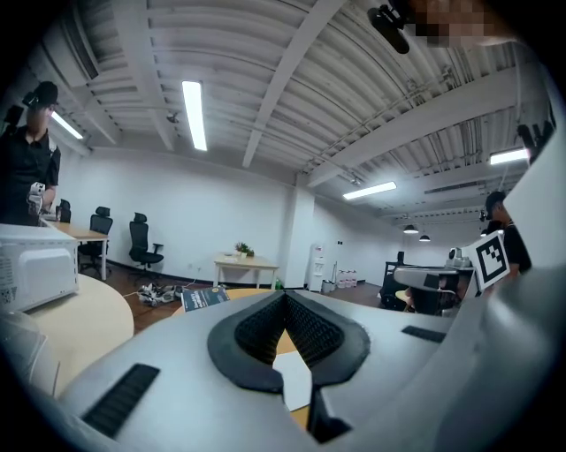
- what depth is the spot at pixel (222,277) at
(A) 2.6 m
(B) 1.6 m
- A
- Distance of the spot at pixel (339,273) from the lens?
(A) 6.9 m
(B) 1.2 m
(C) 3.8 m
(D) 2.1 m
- C
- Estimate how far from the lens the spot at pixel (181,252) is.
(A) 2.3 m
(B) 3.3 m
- A
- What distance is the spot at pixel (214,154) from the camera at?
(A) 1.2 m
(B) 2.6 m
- B
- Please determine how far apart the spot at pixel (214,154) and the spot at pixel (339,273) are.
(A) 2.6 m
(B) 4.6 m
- B
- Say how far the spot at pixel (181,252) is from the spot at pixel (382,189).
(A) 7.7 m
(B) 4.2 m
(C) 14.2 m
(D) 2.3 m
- B
